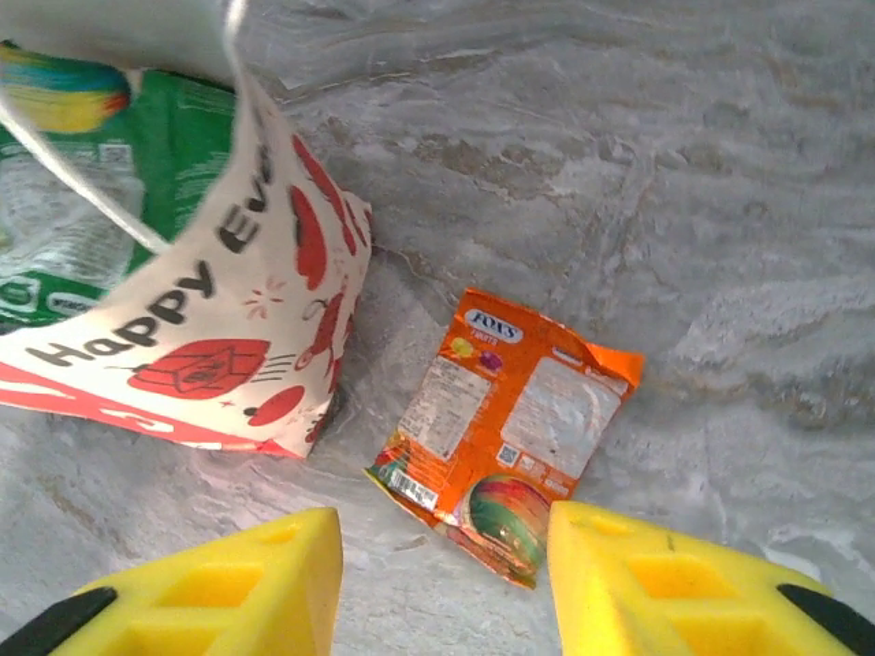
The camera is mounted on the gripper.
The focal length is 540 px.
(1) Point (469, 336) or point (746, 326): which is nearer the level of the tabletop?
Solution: point (746, 326)
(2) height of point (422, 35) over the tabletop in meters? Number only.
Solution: 0.000
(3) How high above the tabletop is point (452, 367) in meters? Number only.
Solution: 0.023
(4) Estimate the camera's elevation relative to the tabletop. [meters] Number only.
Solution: 0.379
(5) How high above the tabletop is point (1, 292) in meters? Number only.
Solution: 0.228
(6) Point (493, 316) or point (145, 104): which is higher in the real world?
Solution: point (145, 104)
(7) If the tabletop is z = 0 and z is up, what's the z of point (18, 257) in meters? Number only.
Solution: 0.219
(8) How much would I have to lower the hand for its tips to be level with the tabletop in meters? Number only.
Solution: 0.282
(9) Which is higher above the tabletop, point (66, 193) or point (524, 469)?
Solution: point (66, 193)
